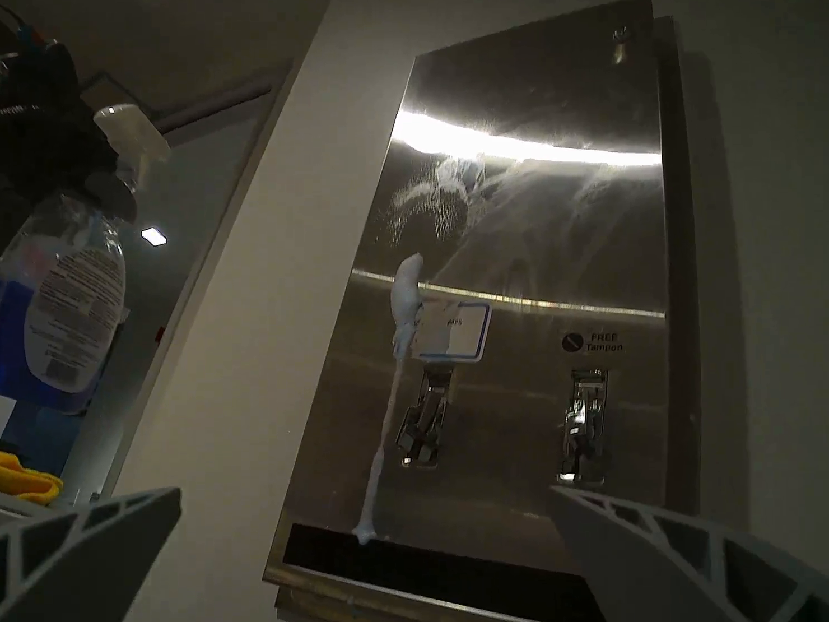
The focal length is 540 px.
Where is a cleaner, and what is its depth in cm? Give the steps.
Pixel: (49, 312)
Opposite edges: (18, 232), (125, 272)
Size in pixels = sqrt((125 - 18)^2 + (272 - 232)^2) = 114 px
Real size: about 9.0 cm
Distance = focal length * real size / size in pixels = 540 * 9.0 / 114 = 42.6 cm
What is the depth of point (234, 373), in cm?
67.5
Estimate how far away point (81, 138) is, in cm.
37.8
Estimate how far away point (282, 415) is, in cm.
60.2
